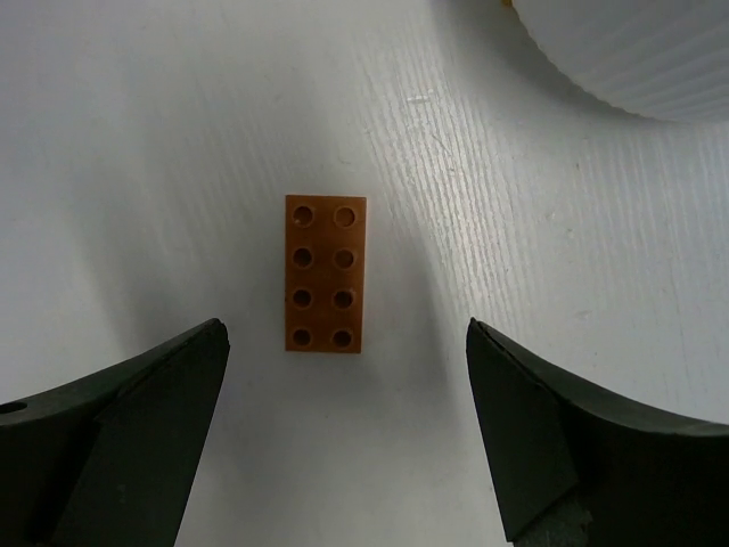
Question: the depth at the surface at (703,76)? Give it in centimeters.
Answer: 12 cm

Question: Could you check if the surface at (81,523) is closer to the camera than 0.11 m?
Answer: yes

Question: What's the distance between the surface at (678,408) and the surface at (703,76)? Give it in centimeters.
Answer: 15 cm

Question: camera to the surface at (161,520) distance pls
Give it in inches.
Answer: 4 in

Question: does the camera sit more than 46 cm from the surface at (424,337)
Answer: no

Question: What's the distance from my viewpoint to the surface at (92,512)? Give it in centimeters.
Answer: 8 cm

